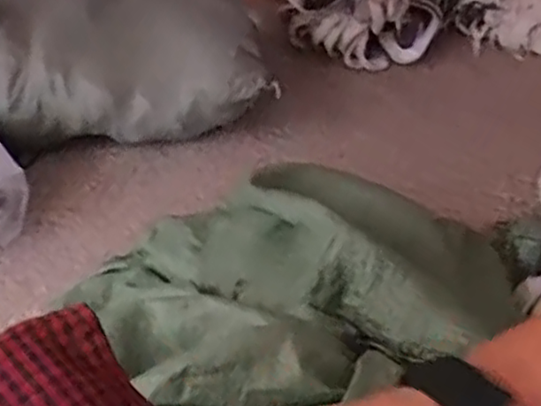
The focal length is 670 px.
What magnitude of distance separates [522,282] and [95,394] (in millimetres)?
698

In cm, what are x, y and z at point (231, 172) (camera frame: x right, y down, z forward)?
(-8.0, -6.0, 134.7)

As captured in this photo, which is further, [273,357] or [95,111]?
[95,111]

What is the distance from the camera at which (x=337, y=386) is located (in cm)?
68.2

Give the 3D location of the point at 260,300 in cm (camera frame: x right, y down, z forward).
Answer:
(-1.4, 12.0, 83.8)

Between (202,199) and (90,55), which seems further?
(90,55)

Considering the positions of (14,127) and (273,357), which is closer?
(273,357)

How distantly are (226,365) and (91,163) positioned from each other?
79.1cm

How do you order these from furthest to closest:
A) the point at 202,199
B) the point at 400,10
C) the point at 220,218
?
the point at 400,10 → the point at 202,199 → the point at 220,218

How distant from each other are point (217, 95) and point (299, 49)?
50.1cm

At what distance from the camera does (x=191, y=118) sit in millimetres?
1376

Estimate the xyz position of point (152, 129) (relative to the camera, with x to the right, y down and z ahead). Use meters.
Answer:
(-0.250, -0.155, 1.404)

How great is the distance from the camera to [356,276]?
2.505ft

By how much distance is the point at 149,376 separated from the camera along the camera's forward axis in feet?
2.294

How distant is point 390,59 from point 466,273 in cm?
87.5

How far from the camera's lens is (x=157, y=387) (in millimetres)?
690

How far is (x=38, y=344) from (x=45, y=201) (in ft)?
2.994

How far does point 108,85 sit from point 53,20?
0.211 meters

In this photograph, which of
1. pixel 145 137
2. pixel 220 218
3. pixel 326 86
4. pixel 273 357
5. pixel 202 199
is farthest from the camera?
pixel 326 86

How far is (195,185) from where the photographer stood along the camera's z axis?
133.0cm

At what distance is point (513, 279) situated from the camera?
934 mm

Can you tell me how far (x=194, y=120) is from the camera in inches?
54.23

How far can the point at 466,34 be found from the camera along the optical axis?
5.810 feet
